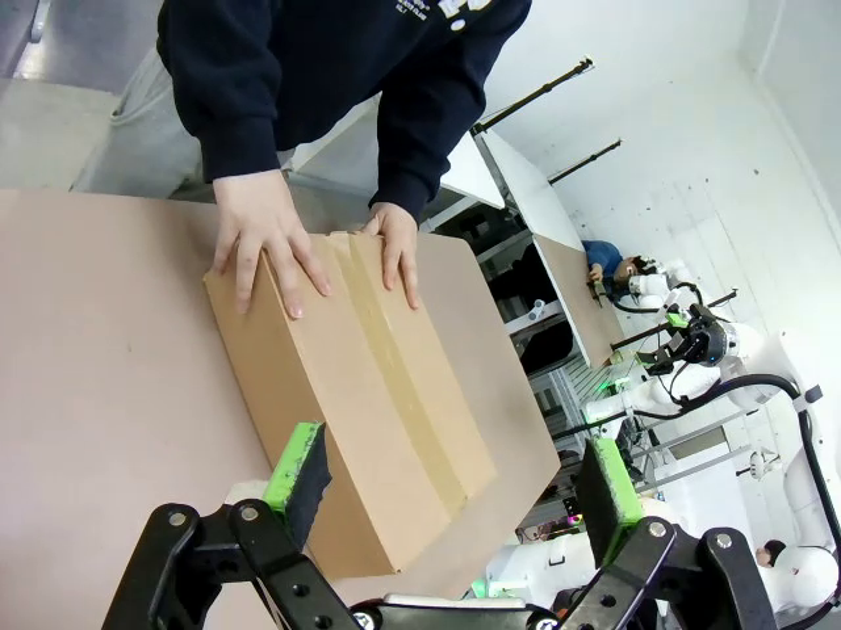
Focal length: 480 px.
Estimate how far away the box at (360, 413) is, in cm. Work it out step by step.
Physical span ≈ 30.2 cm
Edges: (300, 272), (420, 552)
Apparent span = sqrt((420 - 300)^2 + (552 - 272)^2) = 305 px
Depth = focal length * physical span / apparent span = 480 * 30.2 / 305 = 47.5 cm
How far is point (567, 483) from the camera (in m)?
2.233
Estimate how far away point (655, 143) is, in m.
2.824
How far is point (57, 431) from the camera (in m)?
0.300
